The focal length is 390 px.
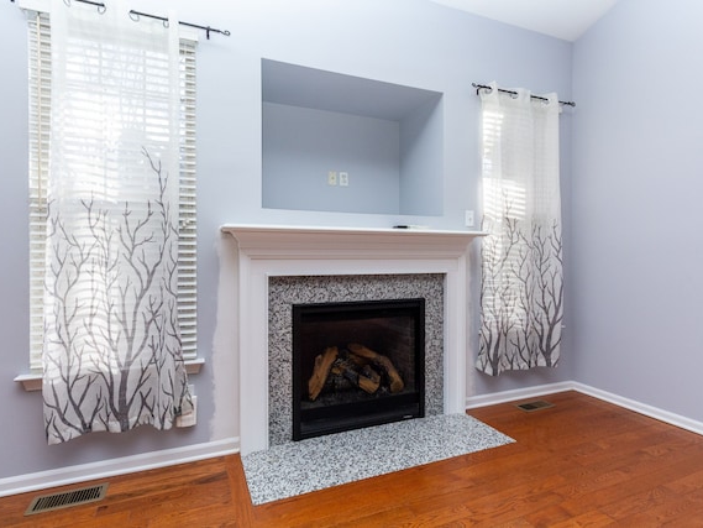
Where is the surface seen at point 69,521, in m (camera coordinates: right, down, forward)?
(-1.13, 1.03, 1.52)

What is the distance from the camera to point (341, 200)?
293cm

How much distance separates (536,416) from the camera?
259 centimetres

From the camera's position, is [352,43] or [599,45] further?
[599,45]

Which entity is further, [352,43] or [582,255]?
[582,255]

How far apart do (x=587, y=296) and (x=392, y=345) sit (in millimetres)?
1612

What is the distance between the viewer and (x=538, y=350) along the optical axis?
2838 mm

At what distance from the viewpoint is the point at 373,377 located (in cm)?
256

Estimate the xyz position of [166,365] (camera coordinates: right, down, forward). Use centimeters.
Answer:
(-91, 49, 186)

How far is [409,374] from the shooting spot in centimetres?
259

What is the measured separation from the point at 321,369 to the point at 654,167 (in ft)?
8.23

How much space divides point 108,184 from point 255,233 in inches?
27.5

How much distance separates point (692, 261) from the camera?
93.5 inches

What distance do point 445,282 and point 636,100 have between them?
5.87 feet

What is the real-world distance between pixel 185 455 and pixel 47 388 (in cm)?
73

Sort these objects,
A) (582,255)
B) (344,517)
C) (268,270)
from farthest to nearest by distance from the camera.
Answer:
(582,255) → (268,270) → (344,517)

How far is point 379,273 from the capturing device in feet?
7.76

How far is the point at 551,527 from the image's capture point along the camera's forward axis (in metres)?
1.51

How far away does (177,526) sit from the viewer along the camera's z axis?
1501 millimetres

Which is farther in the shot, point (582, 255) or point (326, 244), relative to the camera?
point (582, 255)

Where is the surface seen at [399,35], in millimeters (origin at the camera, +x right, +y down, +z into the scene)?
(301, -1436, 2440)

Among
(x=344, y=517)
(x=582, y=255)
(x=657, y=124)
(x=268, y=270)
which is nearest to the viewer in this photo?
(x=344, y=517)

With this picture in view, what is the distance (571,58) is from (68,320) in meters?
3.77
